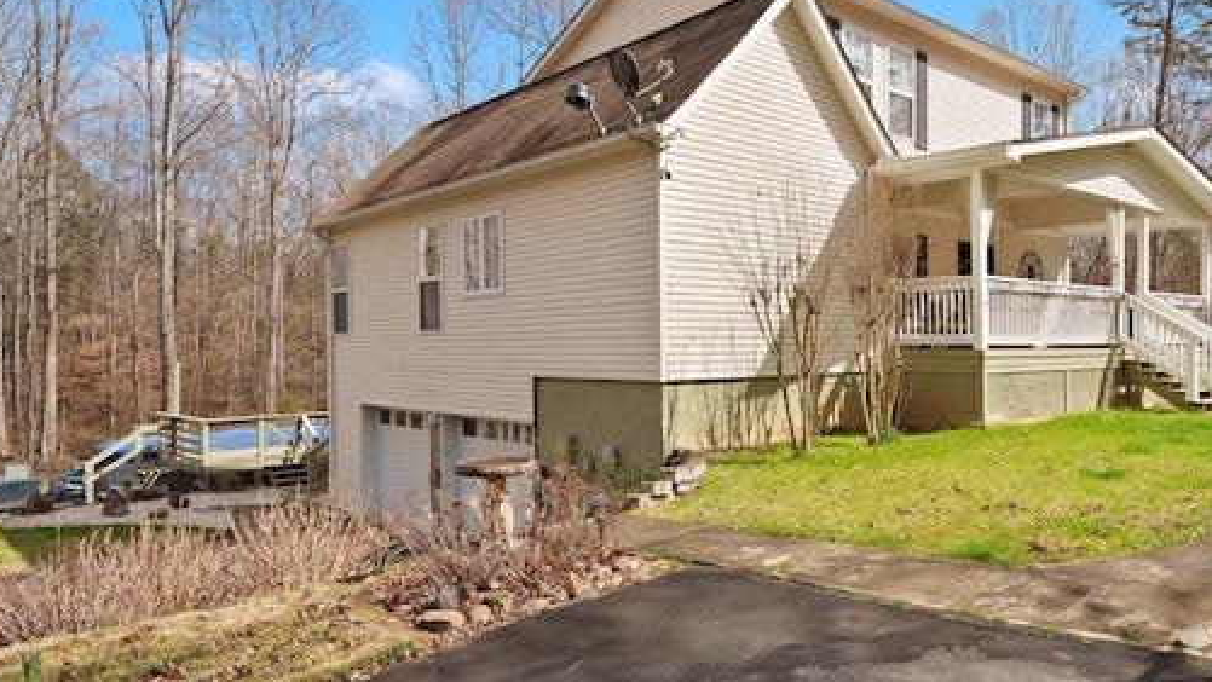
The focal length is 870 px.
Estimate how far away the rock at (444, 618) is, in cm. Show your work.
Edge pixels: (415, 620), (467, 620)
Physical span ≈ 31.5 cm
Span in pixels = 467 − 415 = 52 px
Distance = focal length × physical span ÷ span in pixels = 870 × 31.5 ÷ 52 = 527.0 cm
